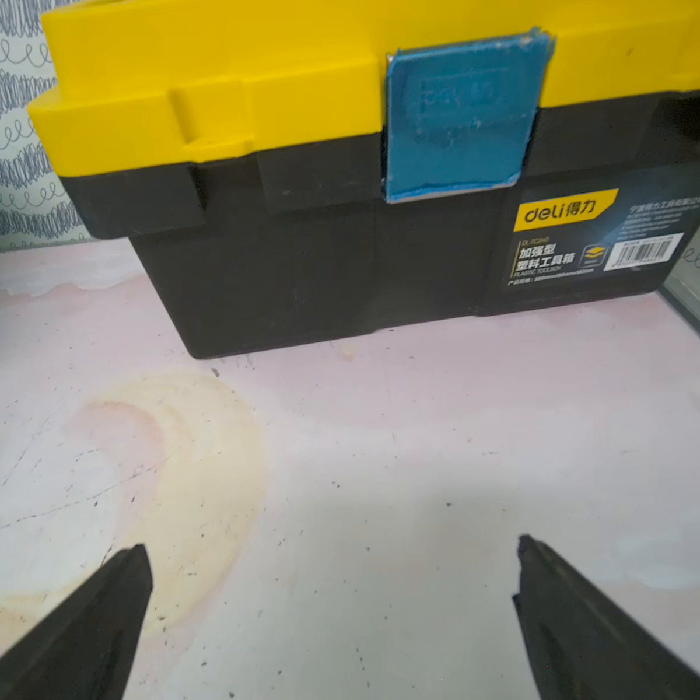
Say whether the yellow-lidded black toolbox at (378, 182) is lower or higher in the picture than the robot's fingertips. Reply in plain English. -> The yellow-lidded black toolbox at (378, 182) is higher in the picture.
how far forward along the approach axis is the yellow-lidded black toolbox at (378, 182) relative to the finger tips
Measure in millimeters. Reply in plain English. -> Moving straight along its axis, the tool tip reaches the level of the yellow-lidded black toolbox at (378, 182) after 130mm.
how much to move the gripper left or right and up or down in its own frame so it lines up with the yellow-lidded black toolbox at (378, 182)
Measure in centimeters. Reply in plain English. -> The alignment correction needed for the yellow-lidded black toolbox at (378, 182) in the end effector's frame is 2.2cm to the right and 6.9cm up.
